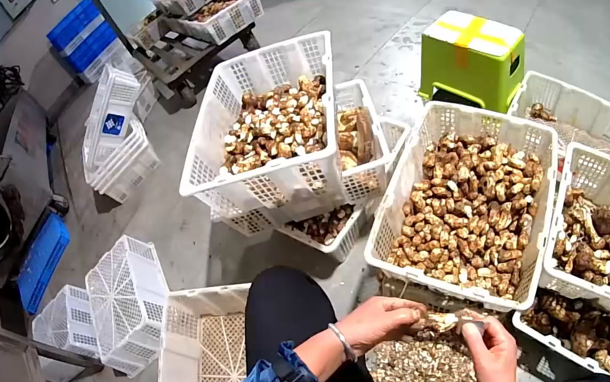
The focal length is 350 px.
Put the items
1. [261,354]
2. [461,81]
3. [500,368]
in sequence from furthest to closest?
[461,81], [261,354], [500,368]

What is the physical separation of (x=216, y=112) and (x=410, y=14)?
1596 millimetres

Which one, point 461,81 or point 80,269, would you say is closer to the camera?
point 461,81

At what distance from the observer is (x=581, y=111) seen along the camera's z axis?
998 mm

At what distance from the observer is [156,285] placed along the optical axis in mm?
1308

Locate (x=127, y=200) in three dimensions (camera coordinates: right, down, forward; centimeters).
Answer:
(-102.5, 1.9, 179.8)

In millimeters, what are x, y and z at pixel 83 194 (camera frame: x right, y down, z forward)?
(-1747, -46, 2300)

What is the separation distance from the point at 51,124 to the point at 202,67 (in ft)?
14.602

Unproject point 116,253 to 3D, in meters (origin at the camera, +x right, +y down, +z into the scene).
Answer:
(-0.819, 0.232, 1.312)

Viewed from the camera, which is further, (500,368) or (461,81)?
(461,81)

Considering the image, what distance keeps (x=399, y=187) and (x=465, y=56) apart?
66.3 centimetres

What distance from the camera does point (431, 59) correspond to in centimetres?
121.7

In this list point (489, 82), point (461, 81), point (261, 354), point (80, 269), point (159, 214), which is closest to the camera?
point (261, 354)

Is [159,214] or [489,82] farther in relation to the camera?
[159,214]

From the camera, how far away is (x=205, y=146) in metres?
0.874

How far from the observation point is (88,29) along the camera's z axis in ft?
14.489

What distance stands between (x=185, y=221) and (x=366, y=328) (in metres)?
1.205

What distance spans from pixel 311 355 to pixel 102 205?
1.965 meters

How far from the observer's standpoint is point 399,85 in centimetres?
147.3

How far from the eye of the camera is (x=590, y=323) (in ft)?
1.874

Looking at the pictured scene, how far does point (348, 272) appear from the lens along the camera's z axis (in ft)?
3.379

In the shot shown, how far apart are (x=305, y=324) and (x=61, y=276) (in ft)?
7.188

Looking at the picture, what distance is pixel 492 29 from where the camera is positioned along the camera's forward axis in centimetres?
105.7
